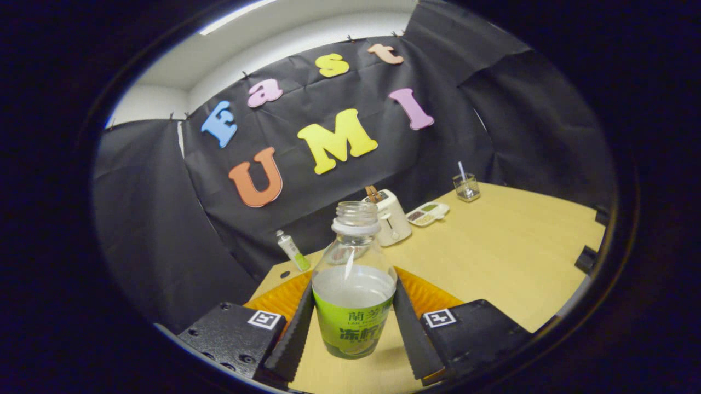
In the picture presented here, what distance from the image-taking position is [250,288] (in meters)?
0.759

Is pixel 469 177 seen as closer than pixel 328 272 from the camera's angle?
No

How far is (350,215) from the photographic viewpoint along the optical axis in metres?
0.110

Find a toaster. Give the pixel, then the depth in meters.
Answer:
(390, 217), 0.548 meters

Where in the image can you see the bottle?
(354, 284)

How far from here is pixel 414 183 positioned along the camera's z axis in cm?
84.9

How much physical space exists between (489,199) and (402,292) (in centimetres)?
65.8

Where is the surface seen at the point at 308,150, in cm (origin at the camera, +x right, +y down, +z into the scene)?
(-23.6, -28.3, 82.4)

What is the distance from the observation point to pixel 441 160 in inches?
32.78

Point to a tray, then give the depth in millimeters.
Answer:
(428, 213), 662 millimeters

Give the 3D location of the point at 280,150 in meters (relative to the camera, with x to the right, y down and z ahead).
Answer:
(-0.388, -0.293, 0.818)

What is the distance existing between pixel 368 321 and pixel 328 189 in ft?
2.574

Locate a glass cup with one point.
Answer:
(466, 188)

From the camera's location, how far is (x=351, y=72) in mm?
759

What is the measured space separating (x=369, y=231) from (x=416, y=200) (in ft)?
2.662

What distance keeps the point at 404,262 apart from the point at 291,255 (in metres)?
0.430

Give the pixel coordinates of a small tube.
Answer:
(292, 250)

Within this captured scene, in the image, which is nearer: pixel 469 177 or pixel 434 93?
pixel 469 177

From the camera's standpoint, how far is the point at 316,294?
0.099 m

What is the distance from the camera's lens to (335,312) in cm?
9.1

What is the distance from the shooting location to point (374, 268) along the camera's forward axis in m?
0.105

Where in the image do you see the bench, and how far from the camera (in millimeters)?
[493, 262], 266 millimeters

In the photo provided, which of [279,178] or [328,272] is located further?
[279,178]
